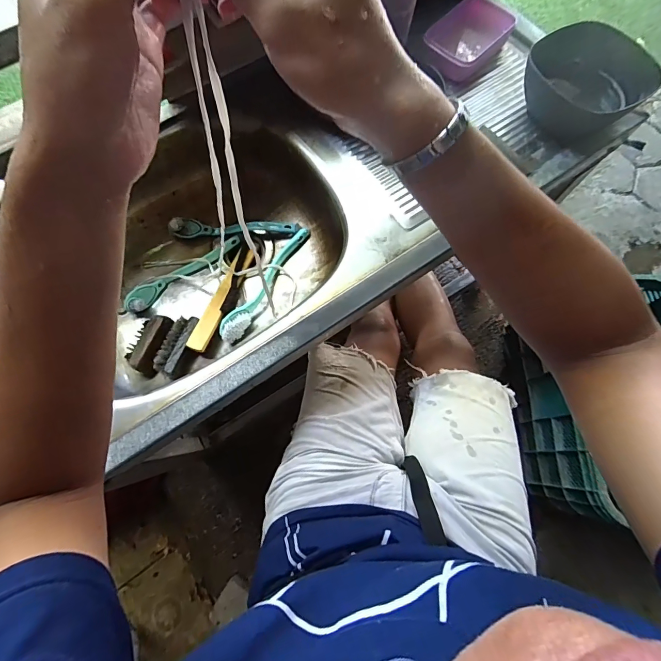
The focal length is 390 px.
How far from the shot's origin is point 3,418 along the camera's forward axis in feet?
0.774

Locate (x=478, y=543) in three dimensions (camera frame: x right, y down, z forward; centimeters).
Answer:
(17.4, 24.9, 49.0)

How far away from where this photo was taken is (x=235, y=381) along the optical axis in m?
0.490

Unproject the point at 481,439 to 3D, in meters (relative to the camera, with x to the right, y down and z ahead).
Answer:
(0.211, 0.151, 0.574)

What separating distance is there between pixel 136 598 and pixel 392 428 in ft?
3.225

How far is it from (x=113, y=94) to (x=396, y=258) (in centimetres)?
41.6

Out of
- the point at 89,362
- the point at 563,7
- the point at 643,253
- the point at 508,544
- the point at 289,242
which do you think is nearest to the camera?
the point at 89,362

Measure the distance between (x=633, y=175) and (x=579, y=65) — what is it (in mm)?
1144

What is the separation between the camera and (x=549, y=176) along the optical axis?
57.5cm

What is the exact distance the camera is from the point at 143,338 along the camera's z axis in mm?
616

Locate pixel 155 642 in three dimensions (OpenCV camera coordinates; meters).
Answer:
(-0.464, 0.812, 1.062)

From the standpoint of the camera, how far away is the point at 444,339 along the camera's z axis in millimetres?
704

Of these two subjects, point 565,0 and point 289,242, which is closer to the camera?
point 289,242

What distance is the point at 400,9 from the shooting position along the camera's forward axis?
541 mm

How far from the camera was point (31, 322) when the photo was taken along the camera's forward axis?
0.698 ft

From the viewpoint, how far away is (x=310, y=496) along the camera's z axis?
0.530 meters

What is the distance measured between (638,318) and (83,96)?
35.7 cm

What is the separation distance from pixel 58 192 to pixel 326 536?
0.435 meters

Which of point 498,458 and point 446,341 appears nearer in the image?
point 498,458

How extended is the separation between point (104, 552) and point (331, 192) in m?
0.500

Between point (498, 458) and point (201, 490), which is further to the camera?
point (201, 490)

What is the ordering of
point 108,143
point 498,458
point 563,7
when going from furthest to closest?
1. point 563,7
2. point 498,458
3. point 108,143

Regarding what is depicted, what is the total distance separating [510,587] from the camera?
27.7cm
